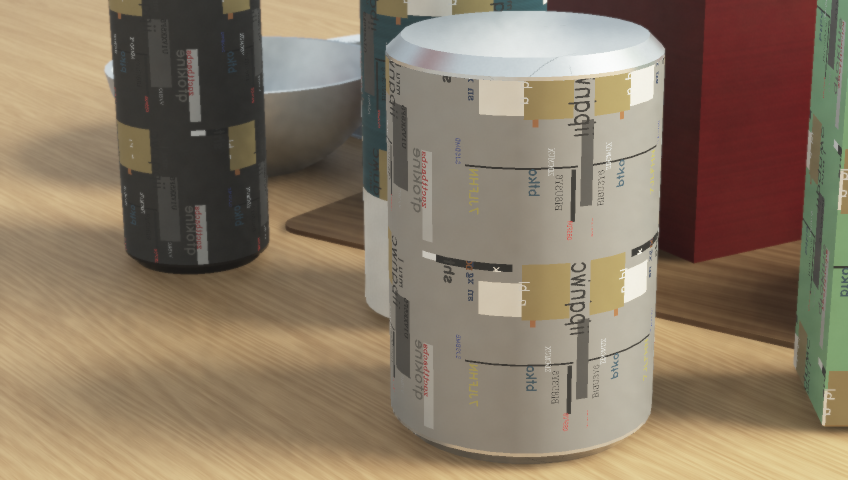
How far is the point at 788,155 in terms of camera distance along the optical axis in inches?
23.52

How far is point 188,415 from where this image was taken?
469 millimetres

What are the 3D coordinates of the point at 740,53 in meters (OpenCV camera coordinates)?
(0.111, -0.065, 0.572)

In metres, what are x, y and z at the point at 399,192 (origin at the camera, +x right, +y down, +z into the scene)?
(-0.006, -0.013, 0.432)

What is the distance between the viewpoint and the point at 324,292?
567mm

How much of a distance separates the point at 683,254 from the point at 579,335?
0.581 feet

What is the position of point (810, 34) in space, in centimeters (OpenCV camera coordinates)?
(13.9, -7.4, 58.7)

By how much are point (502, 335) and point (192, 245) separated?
188 mm

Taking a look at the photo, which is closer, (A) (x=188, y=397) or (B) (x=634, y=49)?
(B) (x=634, y=49)

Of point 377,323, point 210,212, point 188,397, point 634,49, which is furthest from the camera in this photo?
point 210,212

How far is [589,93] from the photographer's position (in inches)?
15.93

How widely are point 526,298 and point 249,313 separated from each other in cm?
15.5

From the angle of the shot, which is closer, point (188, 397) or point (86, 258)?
point (188, 397)

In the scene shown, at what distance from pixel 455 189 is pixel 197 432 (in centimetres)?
10.7

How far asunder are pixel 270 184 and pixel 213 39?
0.14 metres

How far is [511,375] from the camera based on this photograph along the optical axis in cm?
42.5

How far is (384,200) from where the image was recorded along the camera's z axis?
0.53m

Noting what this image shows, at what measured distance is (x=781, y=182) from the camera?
1.966 feet

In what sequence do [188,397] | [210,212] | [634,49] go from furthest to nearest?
[210,212] > [188,397] > [634,49]

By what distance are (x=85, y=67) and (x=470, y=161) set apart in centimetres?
56.4

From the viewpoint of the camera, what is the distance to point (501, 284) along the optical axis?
41.8 centimetres

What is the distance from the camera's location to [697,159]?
0.58 metres
